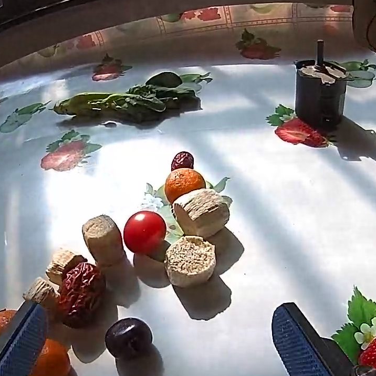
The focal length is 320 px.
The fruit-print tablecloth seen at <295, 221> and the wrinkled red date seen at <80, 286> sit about 16.3 cm from each other.
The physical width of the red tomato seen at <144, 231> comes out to 3.0 cm.
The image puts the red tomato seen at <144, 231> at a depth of 22.3 cm.
